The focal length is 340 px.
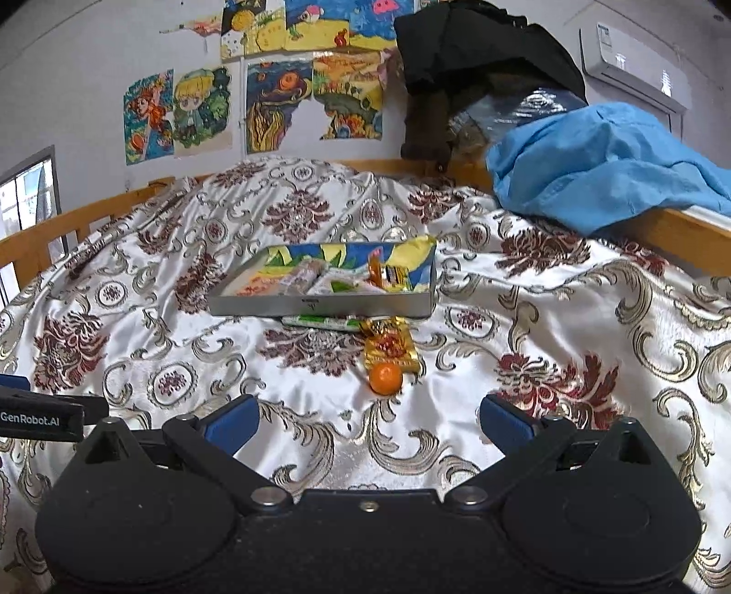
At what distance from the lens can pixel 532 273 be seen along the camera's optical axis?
1.428ft

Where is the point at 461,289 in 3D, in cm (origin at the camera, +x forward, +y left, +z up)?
(48.2, -13.2, 3.6)

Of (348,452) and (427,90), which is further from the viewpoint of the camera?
(427,90)

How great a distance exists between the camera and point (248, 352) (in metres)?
0.417

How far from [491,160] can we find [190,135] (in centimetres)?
112.5

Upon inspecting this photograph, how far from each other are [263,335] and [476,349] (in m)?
0.278

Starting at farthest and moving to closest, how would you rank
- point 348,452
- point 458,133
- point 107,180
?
point 107,180, point 458,133, point 348,452

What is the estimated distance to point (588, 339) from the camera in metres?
0.309

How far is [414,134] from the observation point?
2.956 ft

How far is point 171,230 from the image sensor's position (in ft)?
2.358

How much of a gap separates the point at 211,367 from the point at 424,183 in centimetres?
87.2

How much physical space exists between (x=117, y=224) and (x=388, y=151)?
995 mm

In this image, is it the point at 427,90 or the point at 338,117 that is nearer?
the point at 427,90

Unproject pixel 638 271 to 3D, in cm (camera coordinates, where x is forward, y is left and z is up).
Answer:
(26.6, -27.3, 4.4)

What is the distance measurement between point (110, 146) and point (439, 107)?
1362 millimetres

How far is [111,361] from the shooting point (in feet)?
1.132

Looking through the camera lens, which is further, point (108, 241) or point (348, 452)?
point (108, 241)

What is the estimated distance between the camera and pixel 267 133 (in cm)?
114.4

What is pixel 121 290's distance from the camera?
51.7 centimetres

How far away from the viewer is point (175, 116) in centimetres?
104.3

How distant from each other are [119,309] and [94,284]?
87mm

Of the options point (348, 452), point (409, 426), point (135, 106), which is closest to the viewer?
point (348, 452)

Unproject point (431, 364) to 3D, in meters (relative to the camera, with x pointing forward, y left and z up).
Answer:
(0.384, -0.070, -0.057)
